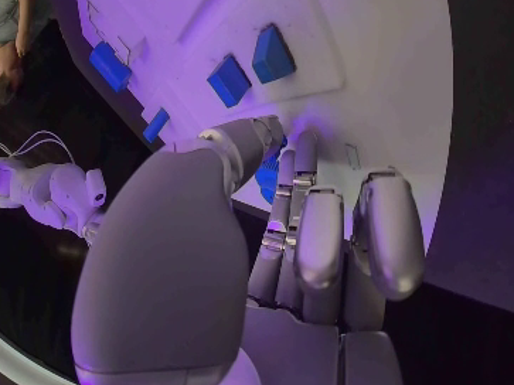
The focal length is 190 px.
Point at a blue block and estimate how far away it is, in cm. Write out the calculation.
Position in the image: (272, 60)
Edge pixels: (259, 35), (280, 77)
Apparent span = sqrt((280 - 259)^2 + (77 - 35)^2) = 47 px
Actual span: about 2.0 cm
Depth = focal length * actual span / apparent span = 190 * 2.0 / 47 = 8.1 cm
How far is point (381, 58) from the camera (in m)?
0.062
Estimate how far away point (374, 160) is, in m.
0.107
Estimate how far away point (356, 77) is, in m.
0.077
